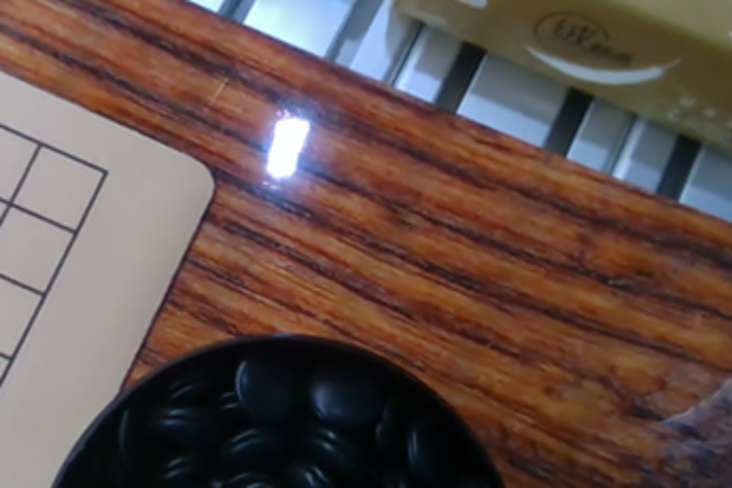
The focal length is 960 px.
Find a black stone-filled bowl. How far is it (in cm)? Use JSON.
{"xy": [279, 436], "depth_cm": 26.0}
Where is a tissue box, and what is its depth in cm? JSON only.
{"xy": [688, 13], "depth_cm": 27.6}
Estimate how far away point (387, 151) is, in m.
0.321
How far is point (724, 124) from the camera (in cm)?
30.6
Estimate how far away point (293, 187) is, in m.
0.317
